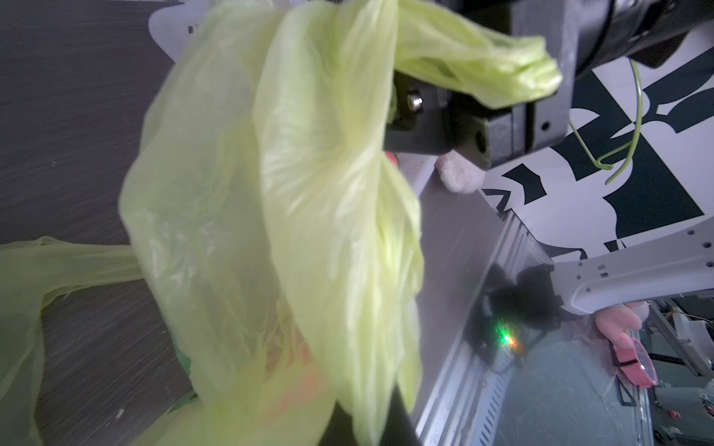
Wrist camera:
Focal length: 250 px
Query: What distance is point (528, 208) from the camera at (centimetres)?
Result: 68.2 cm
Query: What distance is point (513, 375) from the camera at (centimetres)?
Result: 45.9 cm
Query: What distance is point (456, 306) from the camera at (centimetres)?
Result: 46.2 cm
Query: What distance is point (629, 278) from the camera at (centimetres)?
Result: 30.7 cm
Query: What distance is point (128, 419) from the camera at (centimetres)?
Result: 21.6 cm
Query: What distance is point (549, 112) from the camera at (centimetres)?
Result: 7.8 cm
